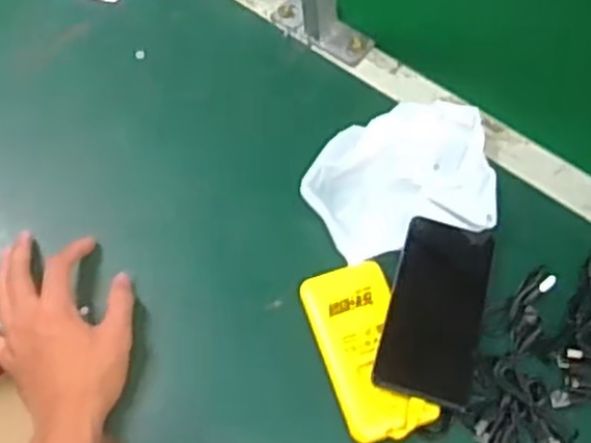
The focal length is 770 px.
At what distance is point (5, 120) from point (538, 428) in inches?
21.22

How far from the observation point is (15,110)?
2.420 feet

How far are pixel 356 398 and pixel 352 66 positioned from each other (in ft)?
1.083

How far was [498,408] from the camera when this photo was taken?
0.560m

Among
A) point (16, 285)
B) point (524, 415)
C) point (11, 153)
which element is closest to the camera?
point (524, 415)

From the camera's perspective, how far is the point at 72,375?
56.2 cm

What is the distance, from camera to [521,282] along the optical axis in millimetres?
611

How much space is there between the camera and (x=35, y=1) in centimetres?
80.3

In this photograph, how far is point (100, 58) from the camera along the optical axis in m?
0.763

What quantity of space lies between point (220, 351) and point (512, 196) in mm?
276

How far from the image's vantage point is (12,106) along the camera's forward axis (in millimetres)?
739

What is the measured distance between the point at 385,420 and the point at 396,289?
10.6 centimetres

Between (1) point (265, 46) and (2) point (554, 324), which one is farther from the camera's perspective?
(1) point (265, 46)

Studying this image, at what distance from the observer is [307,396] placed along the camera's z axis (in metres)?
0.584

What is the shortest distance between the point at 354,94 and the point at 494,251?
0.645 feet

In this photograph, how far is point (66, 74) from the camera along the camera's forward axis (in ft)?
2.481

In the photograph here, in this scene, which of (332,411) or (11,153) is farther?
(11,153)

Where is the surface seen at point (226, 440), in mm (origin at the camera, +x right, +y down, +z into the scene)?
(-51, 165, 581)

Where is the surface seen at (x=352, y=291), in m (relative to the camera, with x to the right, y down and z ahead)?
(0.045, 0.055, 0.612)

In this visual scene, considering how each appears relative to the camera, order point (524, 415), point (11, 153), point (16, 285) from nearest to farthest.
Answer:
point (524, 415)
point (16, 285)
point (11, 153)

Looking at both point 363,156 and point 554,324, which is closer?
point 554,324

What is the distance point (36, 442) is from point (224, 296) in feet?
0.584

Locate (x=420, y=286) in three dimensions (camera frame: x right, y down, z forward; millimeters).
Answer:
(99, 52, 612)
